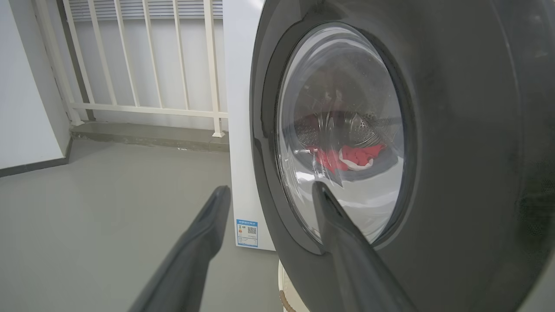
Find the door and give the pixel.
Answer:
[455,152]

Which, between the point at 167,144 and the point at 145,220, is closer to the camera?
the point at 145,220

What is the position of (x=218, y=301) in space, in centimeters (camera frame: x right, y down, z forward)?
(-14.1, 37.3, 51.4)

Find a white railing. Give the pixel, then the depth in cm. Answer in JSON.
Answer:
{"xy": [143, 108], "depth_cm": 121.2}

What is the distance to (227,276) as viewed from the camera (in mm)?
574

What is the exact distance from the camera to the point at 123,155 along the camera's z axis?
3.693 feet

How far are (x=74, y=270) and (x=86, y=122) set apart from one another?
1134 millimetres

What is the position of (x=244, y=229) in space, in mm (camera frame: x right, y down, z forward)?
(-89, 228, 611)

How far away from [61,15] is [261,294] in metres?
1.57

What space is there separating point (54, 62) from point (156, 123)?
0.59 metres

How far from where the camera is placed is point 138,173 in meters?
0.99

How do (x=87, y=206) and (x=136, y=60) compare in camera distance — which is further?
(x=136, y=60)

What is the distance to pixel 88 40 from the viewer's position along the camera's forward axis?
1.08m

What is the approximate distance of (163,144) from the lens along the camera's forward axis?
122.3 cm

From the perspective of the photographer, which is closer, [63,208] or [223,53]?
[63,208]

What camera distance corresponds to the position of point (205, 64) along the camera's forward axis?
1072 mm

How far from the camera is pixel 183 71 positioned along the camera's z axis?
3.532 feet

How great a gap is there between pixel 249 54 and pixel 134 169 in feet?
3.00

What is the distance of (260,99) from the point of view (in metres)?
0.40
